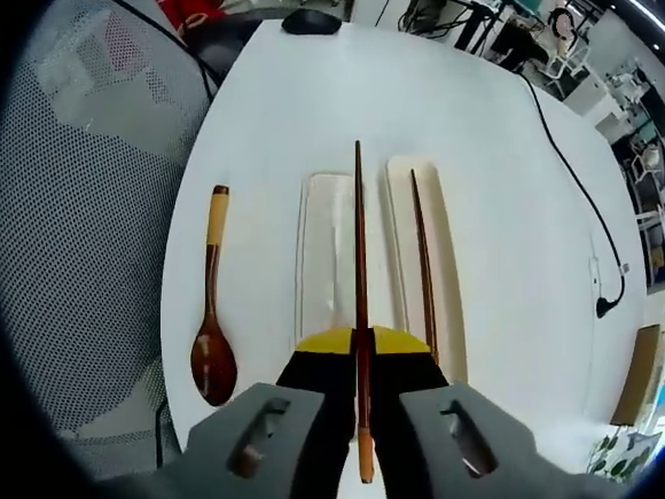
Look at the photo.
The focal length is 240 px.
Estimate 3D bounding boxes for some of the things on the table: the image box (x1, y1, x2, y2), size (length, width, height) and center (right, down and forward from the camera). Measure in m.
1. brown wooden spoon: [190, 186, 237, 406], [0.183, 0.040, 0.021], [-0.098, 0.037, 0.174] m

